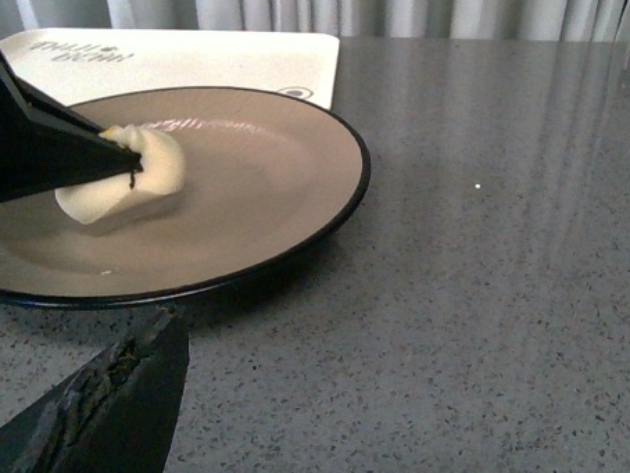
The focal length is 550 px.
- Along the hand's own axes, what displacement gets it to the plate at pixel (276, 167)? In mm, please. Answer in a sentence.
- In the gripper frame, the offset from the fingertips to the plate at pixel (276, 167) is 58 millimetres to the left, 86 millimetres down and 233 millimetres forward.
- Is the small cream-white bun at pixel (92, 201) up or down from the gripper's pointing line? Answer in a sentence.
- For pointing at the small cream-white bun at pixel (92, 201), the required vertical shift in the gripper's own frame is down.
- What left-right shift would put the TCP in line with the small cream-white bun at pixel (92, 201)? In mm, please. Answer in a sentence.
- The left-right offset of the small cream-white bun at pixel (92, 201) with respect to the end effector is 143 millimetres to the left.
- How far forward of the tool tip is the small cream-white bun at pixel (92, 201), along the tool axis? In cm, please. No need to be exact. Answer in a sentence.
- Along where the gripper points, the separation between its tips and the small cream-white bun at pixel (92, 201) is 17 centimetres.
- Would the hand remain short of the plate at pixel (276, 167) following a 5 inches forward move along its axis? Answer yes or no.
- Yes.
